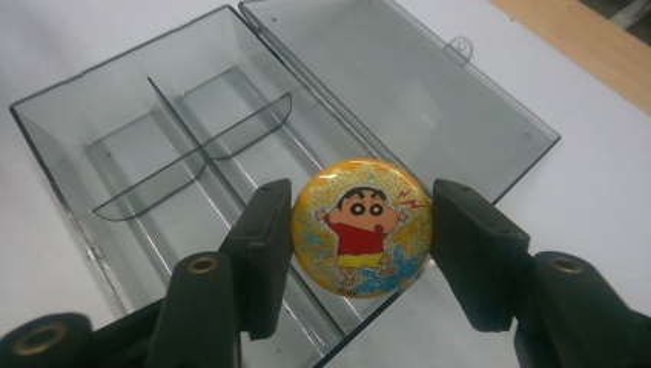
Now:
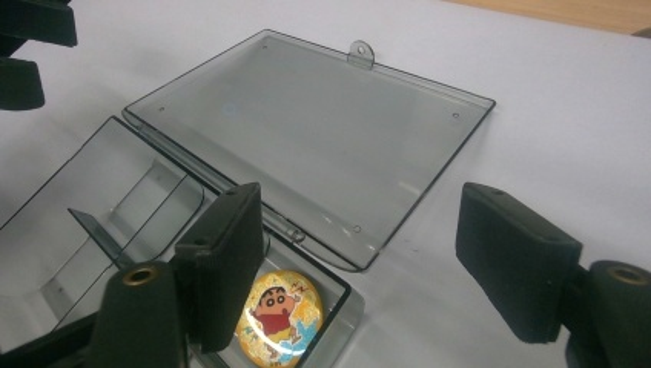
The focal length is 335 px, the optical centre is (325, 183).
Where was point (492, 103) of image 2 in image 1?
[557, 137]
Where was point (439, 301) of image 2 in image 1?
hidden
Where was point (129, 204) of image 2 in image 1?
[200, 98]
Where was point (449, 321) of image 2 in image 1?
hidden
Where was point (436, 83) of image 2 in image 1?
[517, 102]
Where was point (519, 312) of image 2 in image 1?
on the gripper
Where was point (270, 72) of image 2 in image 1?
[369, 29]
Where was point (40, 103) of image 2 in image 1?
moved
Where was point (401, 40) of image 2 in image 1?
[495, 52]
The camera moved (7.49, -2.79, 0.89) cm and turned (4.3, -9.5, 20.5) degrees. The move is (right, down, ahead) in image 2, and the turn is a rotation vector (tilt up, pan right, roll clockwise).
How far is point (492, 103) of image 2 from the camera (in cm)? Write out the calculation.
In image 1: (557, 137)
Lens distortion: small
With the camera's turn undone = (557, 137) rotated by (-4.3, 9.5, -20.5) degrees = (612, 60)
Shift in x = 612 - 492 = 120 px
Pixels from centre = 612 - 325 = 287 px
Depth = (focal length * move right - pixels from centre * move ahead) / shift = (335 * 7.49 - 287 * 0.89) / 120 = (2509.15 - 255.43) / 120 = 2253.72 / 120 = 18.8 cm
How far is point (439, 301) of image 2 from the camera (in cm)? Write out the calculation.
In image 1: hidden, so can't triangulate
Estimated depth ~ 14.8 cm
